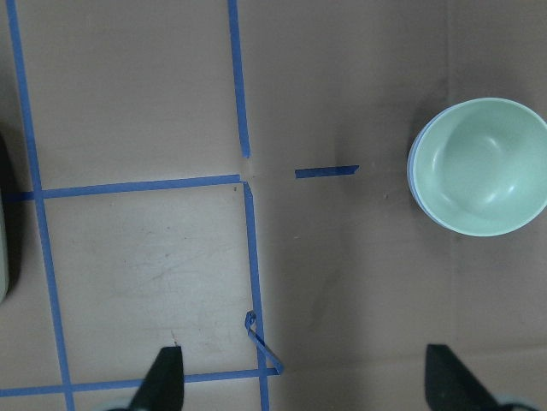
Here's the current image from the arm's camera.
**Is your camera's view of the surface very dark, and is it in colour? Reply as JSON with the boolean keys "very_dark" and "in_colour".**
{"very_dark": false, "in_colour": true}

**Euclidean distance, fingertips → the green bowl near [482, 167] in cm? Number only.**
37.6

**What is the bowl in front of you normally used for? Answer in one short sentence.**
It is normally used for holding or serving food.

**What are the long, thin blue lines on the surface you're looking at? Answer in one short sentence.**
They are strips of blue tape stuck to the surface.

